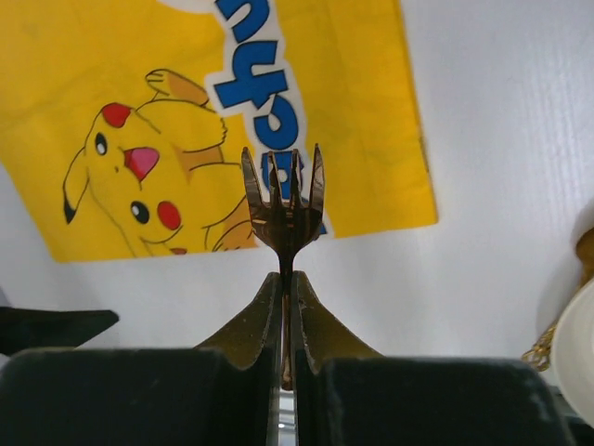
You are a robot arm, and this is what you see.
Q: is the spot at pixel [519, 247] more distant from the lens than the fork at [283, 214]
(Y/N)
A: Y.
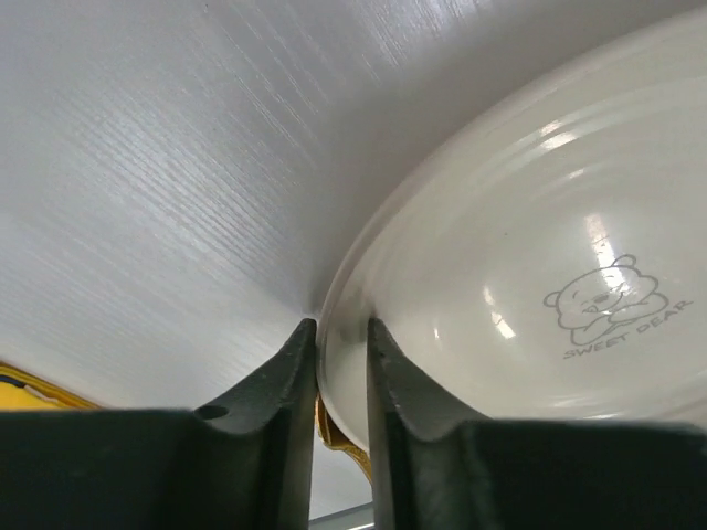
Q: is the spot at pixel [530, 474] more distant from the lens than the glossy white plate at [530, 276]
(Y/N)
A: N.
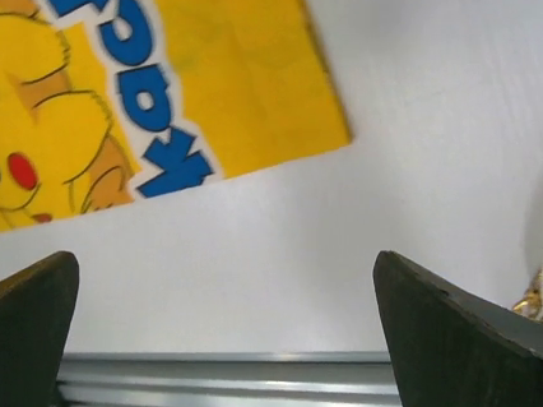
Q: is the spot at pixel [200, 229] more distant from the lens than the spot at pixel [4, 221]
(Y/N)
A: N.
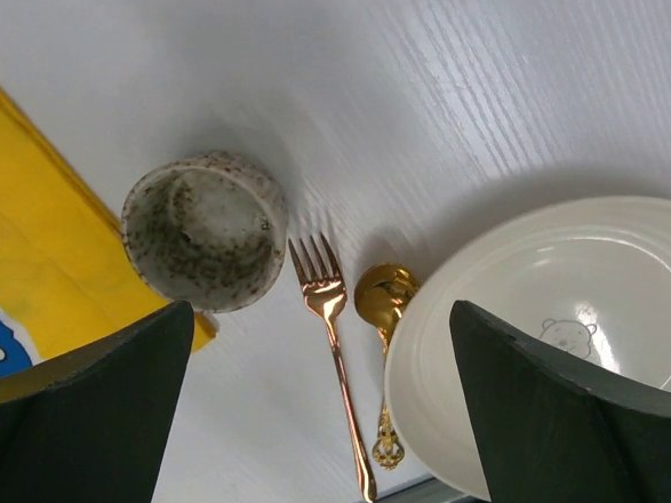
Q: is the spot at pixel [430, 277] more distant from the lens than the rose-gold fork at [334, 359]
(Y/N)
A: N.
